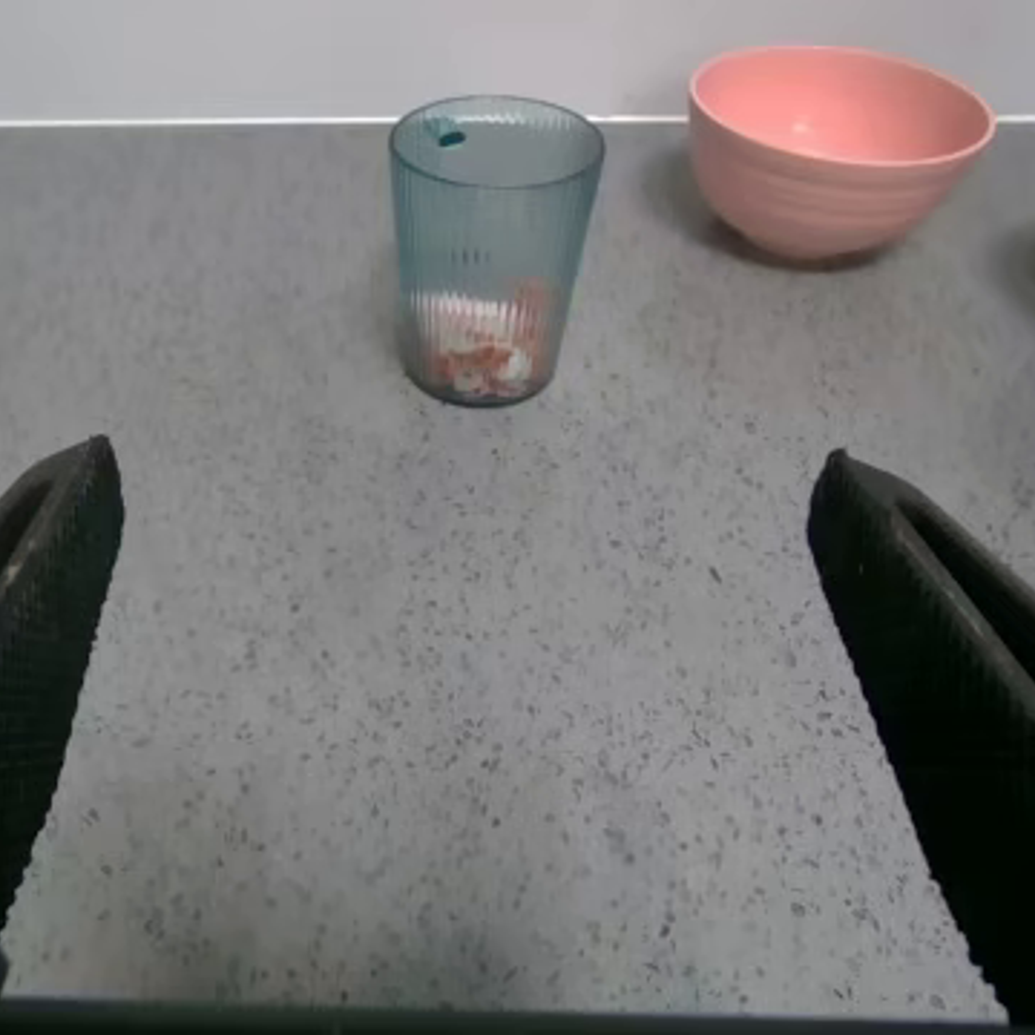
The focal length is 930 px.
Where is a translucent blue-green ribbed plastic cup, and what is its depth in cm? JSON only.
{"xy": [498, 156], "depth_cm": 40.9}
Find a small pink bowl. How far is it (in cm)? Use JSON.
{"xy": [843, 133], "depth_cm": 52.7}
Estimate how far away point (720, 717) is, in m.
0.304
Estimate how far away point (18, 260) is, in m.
0.517
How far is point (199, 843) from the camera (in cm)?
27.7
